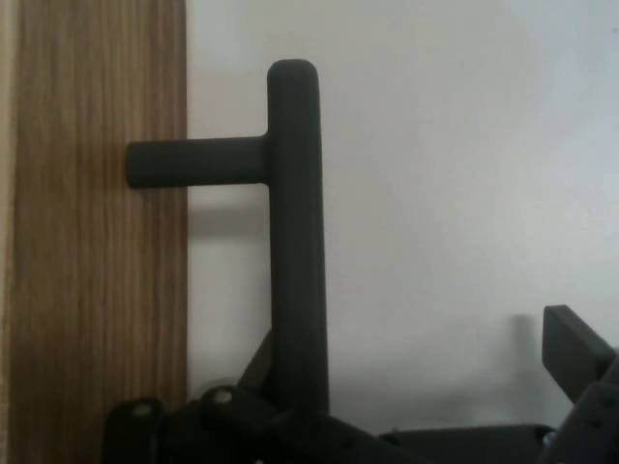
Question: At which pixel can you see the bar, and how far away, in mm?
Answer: column 295, row 243, 138 mm

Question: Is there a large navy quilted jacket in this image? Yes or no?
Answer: No

